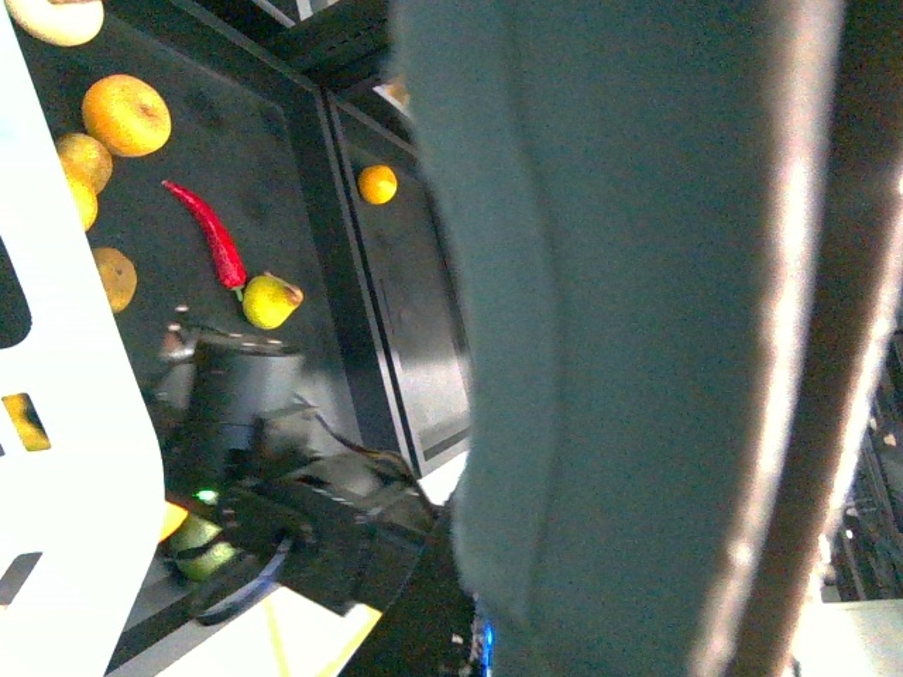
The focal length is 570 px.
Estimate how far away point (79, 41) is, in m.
0.569
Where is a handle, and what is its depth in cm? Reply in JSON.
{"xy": [620, 339], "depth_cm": 6.1}
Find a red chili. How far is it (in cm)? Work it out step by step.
Position in the image: (212, 233)
Endpoints: (181, 184), (240, 285)
Span in the image = sqrt((240 - 181)^2 + (285 - 184)^2) = 117 px
Actual span: about 14.0 cm
Depth = focal length * actual span / span in the image = 570 * 14.0 / 117 = 68.2 cm
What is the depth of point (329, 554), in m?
0.265
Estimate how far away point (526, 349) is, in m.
0.068
